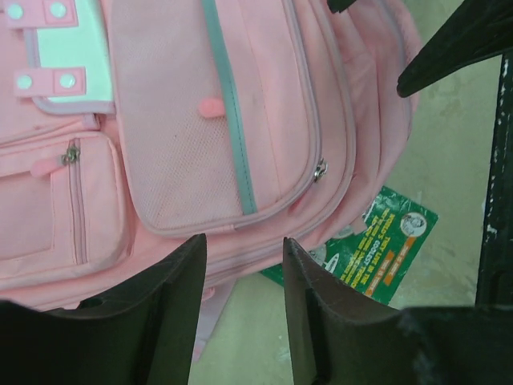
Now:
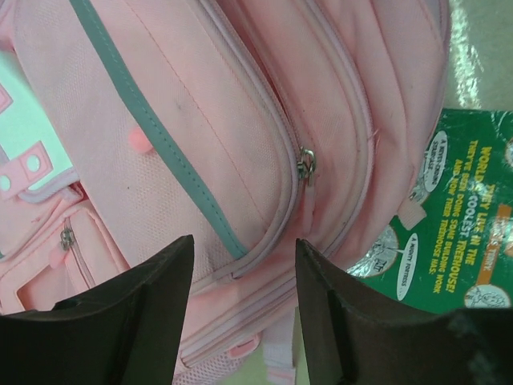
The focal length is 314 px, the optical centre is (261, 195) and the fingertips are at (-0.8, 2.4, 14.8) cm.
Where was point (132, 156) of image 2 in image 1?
[192, 115]
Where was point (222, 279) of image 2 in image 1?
[223, 226]
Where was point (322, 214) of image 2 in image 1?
[306, 208]
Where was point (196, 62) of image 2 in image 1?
[279, 82]
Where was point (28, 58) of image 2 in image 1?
[120, 6]
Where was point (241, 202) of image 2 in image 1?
[268, 176]
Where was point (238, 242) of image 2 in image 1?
[253, 202]
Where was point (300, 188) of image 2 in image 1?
[311, 181]
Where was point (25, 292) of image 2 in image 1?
out of view
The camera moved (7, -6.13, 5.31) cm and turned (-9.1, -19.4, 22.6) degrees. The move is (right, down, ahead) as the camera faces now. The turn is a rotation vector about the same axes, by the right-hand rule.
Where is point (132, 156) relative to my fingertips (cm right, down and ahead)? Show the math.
Same point in image 1: (192, 115)
Lens distortion: small
With the camera's turn undone = (192, 115) rotated by (9.1, 19.4, -22.6) degrees = (261, 77)
Shift in x = 261 - 132 = 129 px
Pixels from centre = 261 - 261 = 0 px
Depth = (focal length * move right - pixels from centre * move ahead) / shift = (314 * 7 - 0 * 5.31) / 129 = (2198 - 0) / 129 = 2198 / 129 = 17.0 cm
Right of the camera = (x - centre x) * depth / focal length = (132 - 261) * 17.0 / 314 = -7.0 cm
Down from the camera = (y - centre y) * depth / focal length = (156 - 195) * 17.0 / 314 = -2.1 cm
Offset = (right, down, depth) - fingertips = (-7.0, -2.1, 17.0) - (-0.8, 2.4, 14.8) = (-6.2, -4.5, 2.2) cm
Between the fingers? no
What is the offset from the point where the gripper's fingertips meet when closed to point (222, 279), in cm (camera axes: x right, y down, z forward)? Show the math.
Same point in image 1: (223, 226)
Lens distortion: small
With the camera's turn undone = (223, 226) rotated by (9.1, 19.4, -22.6) degrees = (333, 168)
Shift in x = 333 - 222 = 111 px
Pixels from centre = 333 - 261 = 72 px
Depth = (focal length * move right - pixels from centre * move ahead) / shift = (314 * 7 - 72 * 5.31) / 111 = (2198 - 382.32) / 111 = 1815.68 / 111 = 16.4 cm
Right of the camera = (x - centre x) * depth / focal length = (222 - 261) * 16.4 / 314 = -2.0 cm
Down from the camera = (y - centre y) * depth / focal length = (279 - 195) * 16.4 / 314 = 4.4 cm
Offset = (right, down, depth) - fingertips = (-2.0, 4.4, 16.4) - (-0.8, 2.4, 14.8) = (-1.2, 2.0, 1.6) cm
Between the fingers? no
